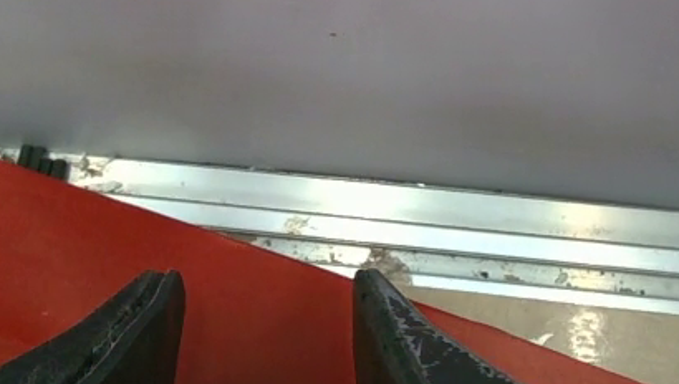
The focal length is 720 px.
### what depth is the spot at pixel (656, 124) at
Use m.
I'd estimate 0.214 m.

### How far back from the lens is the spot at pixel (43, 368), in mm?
89 mm, roughly.

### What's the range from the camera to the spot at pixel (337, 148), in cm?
Looks like 26.6 cm.

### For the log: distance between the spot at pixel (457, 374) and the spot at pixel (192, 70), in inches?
approx 5.6 in

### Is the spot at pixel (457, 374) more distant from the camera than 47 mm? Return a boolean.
True

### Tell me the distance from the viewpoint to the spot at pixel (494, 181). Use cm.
About 28.4 cm from the camera.

